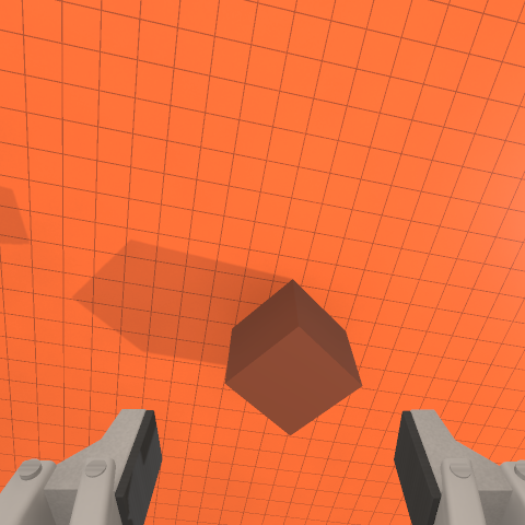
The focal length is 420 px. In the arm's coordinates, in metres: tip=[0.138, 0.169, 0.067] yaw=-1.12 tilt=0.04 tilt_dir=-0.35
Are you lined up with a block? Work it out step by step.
Block: at (291, 360)
Spot straight below the gripper: (275, 353)
Offset right in the picture ≈ 0.005 m
Offset up in the picture ≈ -0.003 m
Picture right, in the arm's axes = (cos(yaw), sin(yaw)) = (cos(-1.12), sin(-1.12)) = (0.436, -0.900)
Picture up, in the arm's axes = (-sin(yaw), cos(yaw)) = (0.900, 0.436)
Move = offset right × picture right + offset up × picture up = 0.005 × (0.436, -0.900) + (-0.003) × (0.900, 0.436) = (-0.001, -0.006) m
New position = tip + move = (0.138, 0.169) + (-0.001, -0.006) = (0.137, 0.163) m
Length of the move = √((-0.001)² + (-0.006)²) = 0.006 m
Lined up (within 0.02 m)? 0.006 < 0.02, so yes
